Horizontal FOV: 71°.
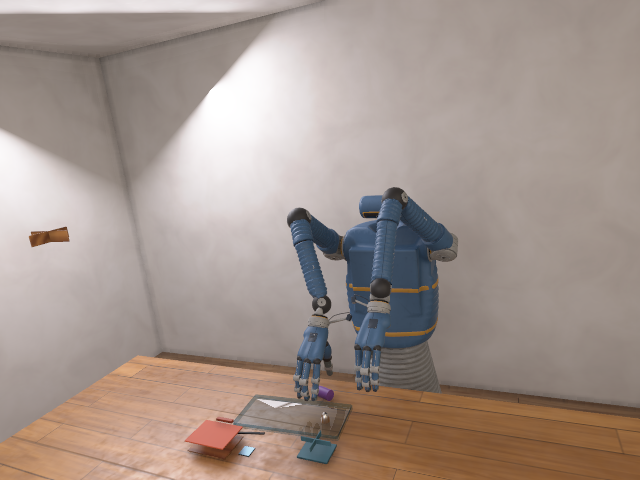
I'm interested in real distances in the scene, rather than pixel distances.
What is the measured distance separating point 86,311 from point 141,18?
2.169 m

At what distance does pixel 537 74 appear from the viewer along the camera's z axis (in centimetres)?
242.9

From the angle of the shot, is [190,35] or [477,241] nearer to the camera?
[477,241]

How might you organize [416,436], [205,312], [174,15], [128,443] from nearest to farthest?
[416,436] → [128,443] → [174,15] → [205,312]

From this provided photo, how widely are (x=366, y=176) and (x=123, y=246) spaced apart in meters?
2.198

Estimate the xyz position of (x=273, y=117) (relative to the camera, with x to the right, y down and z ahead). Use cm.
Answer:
(-32.5, -85.6, 311.7)

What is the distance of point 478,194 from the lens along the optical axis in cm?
270.9

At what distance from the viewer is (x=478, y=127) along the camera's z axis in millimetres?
2613

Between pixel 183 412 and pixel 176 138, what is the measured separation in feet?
7.606

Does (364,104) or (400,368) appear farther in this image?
(364,104)

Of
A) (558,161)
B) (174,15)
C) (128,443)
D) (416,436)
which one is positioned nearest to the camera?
(416,436)

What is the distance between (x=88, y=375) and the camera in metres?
3.469

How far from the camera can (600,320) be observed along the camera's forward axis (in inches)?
103.11

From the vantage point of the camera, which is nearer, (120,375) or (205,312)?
(120,375)

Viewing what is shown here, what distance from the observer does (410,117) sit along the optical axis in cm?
275.1

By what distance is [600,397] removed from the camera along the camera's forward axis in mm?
2730

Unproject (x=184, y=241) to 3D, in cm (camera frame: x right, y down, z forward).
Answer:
(-113.3, 1.3, 372.9)

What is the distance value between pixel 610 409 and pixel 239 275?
266.2cm

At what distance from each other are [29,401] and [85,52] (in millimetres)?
2549

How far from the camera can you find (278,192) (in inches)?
128.12

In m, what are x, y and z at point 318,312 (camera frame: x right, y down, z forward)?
(-0.006, 0.294, 1.811)

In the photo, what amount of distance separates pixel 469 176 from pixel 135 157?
8.711ft

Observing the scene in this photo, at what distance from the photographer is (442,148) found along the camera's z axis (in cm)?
272.3
